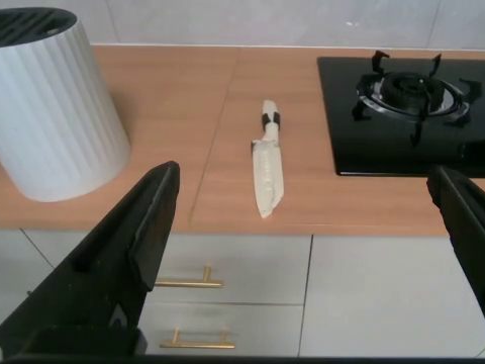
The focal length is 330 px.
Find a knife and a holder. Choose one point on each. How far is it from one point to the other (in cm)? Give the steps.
Knife: pixel (268, 161), depth ≈ 48.8 cm
Holder: pixel (47, 101), depth ≈ 37.9 cm
Offset in the image plane ≈ 25.8 cm
Depth offset = 48.8 − 37.9 = 10.9 cm
Total distance = √(offset in the image plane² + depth offset²) = √(25.8² + 10.9²) = 28.0 cm
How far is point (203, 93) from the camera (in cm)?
64.3
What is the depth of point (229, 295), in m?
0.560
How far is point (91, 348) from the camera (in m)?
0.058
